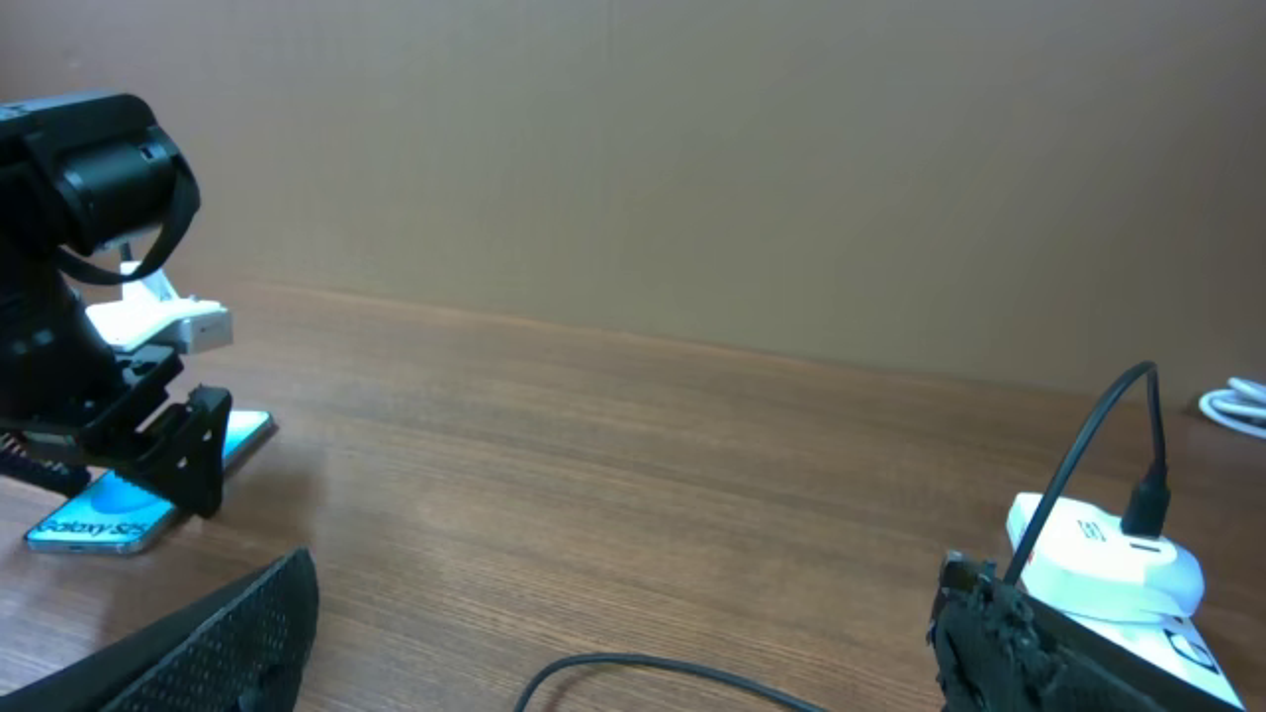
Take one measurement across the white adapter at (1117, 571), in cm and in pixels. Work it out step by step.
Real size: about 4.1 cm
Edges: (1096, 618), (1133, 539)
Apparent size = sqrt((1133 - 1096)^2 + (618 - 539)^2) = 87 px
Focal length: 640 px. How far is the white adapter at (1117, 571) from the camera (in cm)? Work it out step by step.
Distance = focal length * real size / apparent size = 640 * 4.1 / 87 = 30.2 cm
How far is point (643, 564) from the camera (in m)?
0.359
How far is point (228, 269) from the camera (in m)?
0.774
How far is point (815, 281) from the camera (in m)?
0.583
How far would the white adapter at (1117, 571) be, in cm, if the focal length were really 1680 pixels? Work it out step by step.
Distance = focal length * real size / apparent size = 1680 * 4.1 / 87 = 79.2 cm
